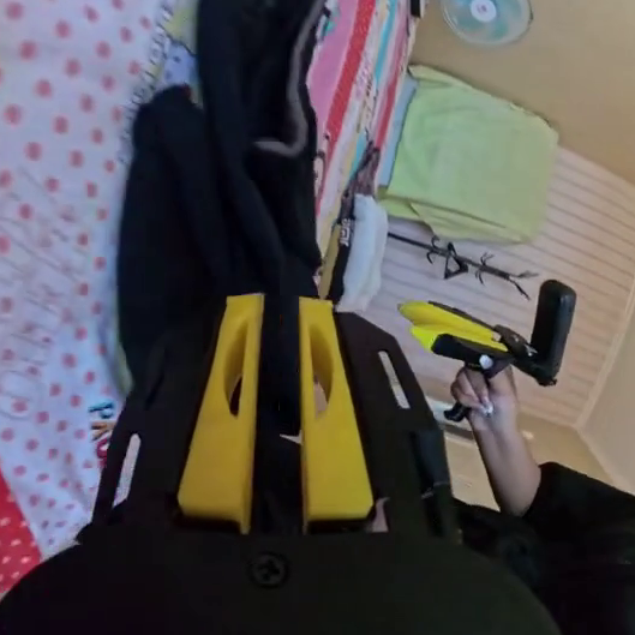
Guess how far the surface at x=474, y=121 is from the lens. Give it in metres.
That's 1.522 metres.
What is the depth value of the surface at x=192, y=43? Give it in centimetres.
Depth: 14.3 centimetres.
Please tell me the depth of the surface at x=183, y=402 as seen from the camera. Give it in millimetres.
Around 80 millimetres.
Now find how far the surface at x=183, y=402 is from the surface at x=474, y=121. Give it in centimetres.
roughly 199.0 centimetres
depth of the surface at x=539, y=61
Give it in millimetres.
Depth: 1056 millimetres.
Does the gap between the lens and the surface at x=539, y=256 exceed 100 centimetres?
yes
